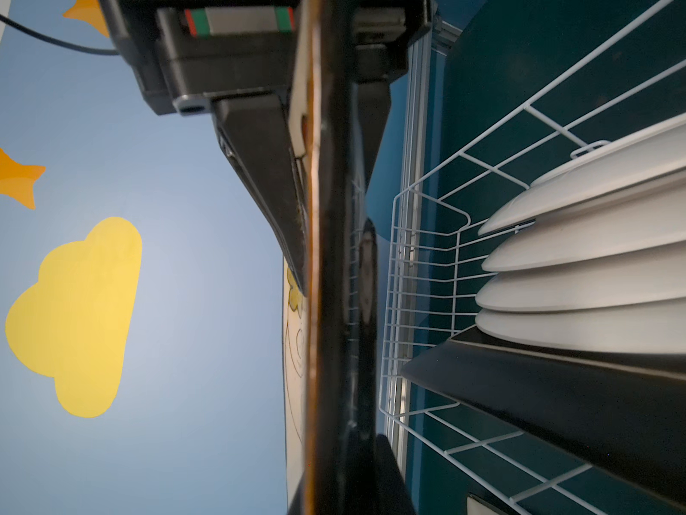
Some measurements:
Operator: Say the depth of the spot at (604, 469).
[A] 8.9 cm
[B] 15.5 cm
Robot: [A]
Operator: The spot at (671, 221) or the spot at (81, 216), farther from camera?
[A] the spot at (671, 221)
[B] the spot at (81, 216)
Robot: [B]
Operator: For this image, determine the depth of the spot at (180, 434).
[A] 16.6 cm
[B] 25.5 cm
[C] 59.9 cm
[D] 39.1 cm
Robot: [D]
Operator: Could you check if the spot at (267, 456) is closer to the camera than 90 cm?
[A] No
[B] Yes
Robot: [B]
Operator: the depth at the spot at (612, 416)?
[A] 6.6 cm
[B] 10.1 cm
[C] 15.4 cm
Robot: [B]
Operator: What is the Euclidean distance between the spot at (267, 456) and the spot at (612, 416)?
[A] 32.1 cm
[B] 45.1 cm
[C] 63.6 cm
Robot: [B]
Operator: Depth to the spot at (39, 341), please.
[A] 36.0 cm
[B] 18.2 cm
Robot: [A]
